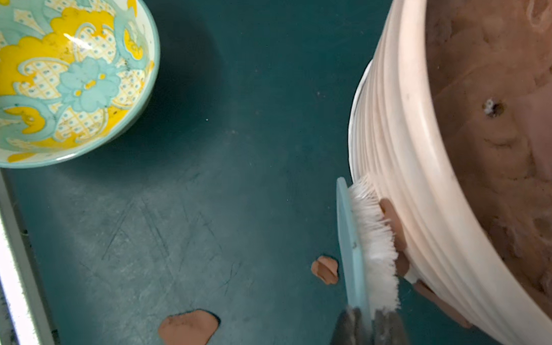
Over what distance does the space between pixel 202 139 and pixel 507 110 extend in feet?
0.70

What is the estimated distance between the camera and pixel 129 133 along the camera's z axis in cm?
28.5

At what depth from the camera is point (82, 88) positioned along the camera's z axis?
280 millimetres

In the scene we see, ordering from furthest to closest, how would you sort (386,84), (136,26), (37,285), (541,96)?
1. (37,285)
2. (136,26)
3. (541,96)
4. (386,84)

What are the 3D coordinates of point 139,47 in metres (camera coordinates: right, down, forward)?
(-0.092, -0.083, 0.263)

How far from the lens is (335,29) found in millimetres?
288

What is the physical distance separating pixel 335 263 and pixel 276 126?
0.11 meters

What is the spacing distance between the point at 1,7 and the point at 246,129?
0.540 ft

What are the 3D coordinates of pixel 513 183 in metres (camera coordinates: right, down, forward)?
(0.111, 0.006, 0.140)

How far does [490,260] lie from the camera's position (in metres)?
0.08

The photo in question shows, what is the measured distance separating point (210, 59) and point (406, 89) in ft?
0.76

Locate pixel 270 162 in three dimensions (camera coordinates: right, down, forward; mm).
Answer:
(-2, -8, 272)

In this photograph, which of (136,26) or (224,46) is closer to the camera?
(136,26)

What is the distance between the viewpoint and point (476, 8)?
0.14 m

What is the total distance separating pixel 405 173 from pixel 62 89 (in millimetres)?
267

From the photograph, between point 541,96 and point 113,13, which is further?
point 113,13

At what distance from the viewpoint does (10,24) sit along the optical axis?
0.867ft

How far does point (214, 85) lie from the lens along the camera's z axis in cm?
28.7

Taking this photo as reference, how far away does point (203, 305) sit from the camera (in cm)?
26.0

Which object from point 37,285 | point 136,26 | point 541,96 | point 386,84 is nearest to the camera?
point 386,84

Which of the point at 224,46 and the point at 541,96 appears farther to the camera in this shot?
the point at 224,46

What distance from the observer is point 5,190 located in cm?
28.4

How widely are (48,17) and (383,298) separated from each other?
0.942 feet
